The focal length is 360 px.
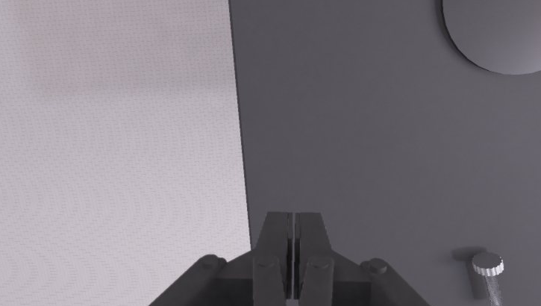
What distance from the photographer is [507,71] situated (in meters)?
0.22

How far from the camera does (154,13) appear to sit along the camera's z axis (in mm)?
995

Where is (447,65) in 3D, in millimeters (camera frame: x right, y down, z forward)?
(113, -56, 222)

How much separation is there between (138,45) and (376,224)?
0.96 meters

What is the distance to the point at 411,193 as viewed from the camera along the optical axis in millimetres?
249

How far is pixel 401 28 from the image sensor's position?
0.719ft

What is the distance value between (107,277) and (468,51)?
1334 mm

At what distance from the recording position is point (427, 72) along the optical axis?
0.23 meters

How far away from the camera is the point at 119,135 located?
1108mm

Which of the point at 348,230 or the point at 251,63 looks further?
the point at 348,230

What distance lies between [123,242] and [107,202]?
0.481 feet

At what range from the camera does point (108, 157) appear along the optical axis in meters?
1.13

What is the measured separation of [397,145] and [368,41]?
0.238ft

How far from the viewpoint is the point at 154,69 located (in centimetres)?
104.0

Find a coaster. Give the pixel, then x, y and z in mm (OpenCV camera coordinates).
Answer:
[521, 12], at (151, -84, 206)

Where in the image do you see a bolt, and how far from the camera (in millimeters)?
(489, 269), 240 millimeters

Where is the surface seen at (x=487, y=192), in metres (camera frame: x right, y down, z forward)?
(0.151, 0.028, 0.244)
